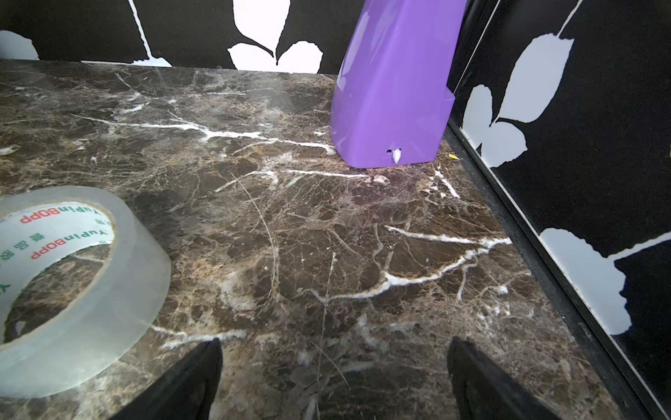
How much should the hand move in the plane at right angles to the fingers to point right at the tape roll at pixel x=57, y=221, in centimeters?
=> Left: 17.4 cm, then up: 2.0 cm
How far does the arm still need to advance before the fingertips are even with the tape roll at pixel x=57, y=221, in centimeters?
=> 6.6 cm
